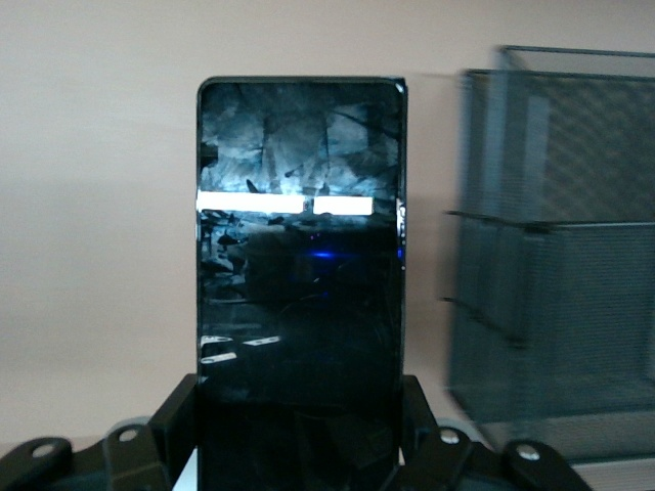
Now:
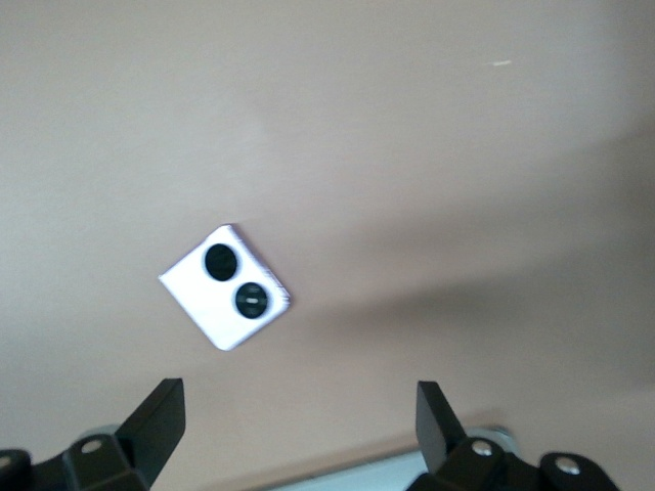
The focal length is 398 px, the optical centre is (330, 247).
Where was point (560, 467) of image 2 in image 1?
on the gripper
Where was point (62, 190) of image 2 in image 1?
out of view
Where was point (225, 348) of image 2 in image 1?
out of view
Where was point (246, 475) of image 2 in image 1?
out of view
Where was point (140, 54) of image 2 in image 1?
out of view
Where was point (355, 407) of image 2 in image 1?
[102, 399]
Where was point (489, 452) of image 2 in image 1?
on the gripper
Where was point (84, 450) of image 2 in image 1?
on the gripper
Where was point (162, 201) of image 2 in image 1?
out of view
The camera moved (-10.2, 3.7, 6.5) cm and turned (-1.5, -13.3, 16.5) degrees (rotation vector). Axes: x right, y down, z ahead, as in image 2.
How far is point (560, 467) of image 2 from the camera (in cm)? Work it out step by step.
Same point in image 1: it moves with the camera, so can't triangulate
Estimated depth ~ 9.6 cm
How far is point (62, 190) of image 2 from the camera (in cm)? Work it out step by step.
Same point in image 1: out of view, so can't triangulate
Estimated depth ~ 33.5 cm
